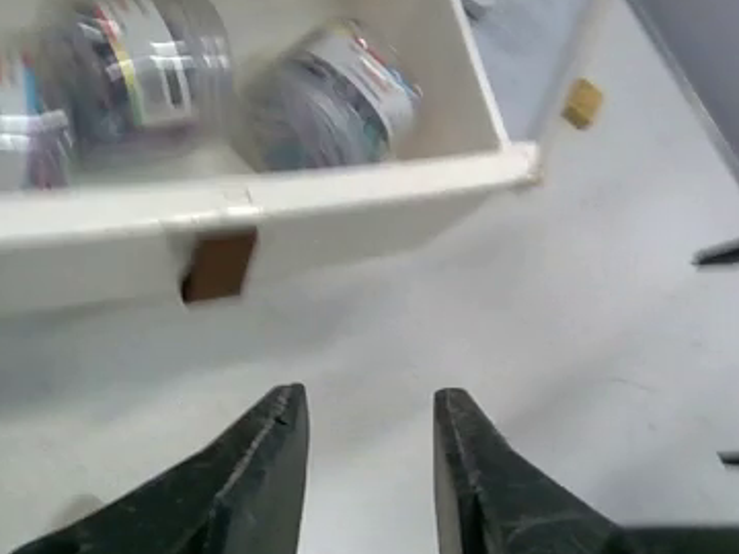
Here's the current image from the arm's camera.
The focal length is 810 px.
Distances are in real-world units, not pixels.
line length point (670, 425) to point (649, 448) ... 1.0 inches
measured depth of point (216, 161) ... 13.4 inches
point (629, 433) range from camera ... 19.6 inches
